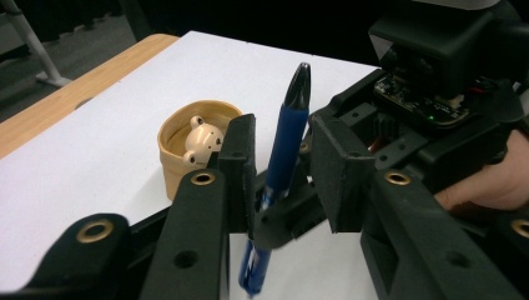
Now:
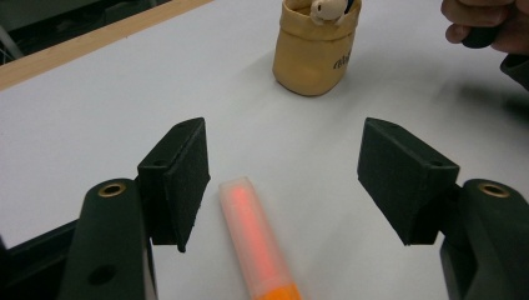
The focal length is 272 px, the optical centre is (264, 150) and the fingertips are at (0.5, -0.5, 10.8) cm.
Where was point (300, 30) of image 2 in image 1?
[180, 169]
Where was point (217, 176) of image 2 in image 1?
out of view
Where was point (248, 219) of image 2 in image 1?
out of view
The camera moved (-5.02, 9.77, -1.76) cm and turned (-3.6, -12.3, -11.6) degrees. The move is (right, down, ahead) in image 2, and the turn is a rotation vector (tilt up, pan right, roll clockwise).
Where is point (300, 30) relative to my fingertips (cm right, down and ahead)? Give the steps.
In image 1: (180, 169)
Lens distortion: small
Corrected for the turn = (180, 169) rotated by (3.6, 12.3, 11.6) degrees = (240, 141)
Parallax in y = 141 - 30 = 111 px
Pixels from centre = 141 - 150 = -9 px
Depth = (focal length * move down - pixels from centre * move ahead) / parallax = (272 * 9.77 - (-9) * (-1.76)) / 111 = (2657.44 - 15.84) / 111 = 2641.6 / 111 = 23.8 cm
Right of the camera = (x - centre x) * depth / focal length = (300 - 264) * 23.8 / 272 = 3.2 cm
Down from the camera = (y - centre y) * depth / focal length = (30 - 150) * 23.8 / 272 = -10.5 cm
Offset = (right, down, depth) - fingertips = (3.2, -10.5, 23.8) - (0.5, -0.5, 10.8) = (2.7, -10.0, 13.0) cm
Is that point where the fingertips would close? no
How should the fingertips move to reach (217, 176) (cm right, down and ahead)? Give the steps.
In image 1: out of view, so can't triangulate
Depth by eye ≈ 21.8 cm
Right of the camera = (x - centre x) * depth / focal length = (217 - 264) * 21.8 / 272 = -3.8 cm
Down from the camera = (y - centre y) * depth / focal length = (176 - 150) * 21.8 / 272 = 2.1 cm
Offset = (right, down, depth) - fingertips = (-3.8, 2.1, 21.8) - (0.5, -0.5, 10.8) = (-4.3, 2.6, 11.0) cm
Is that point where the fingertips would close? no
